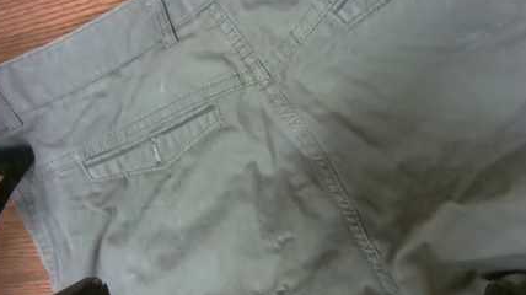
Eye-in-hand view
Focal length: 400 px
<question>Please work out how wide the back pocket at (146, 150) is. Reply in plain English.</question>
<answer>Best guess: 3.7 centimeters.</answer>
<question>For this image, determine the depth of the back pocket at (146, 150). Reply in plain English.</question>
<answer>33.2 centimeters, roughly.</answer>
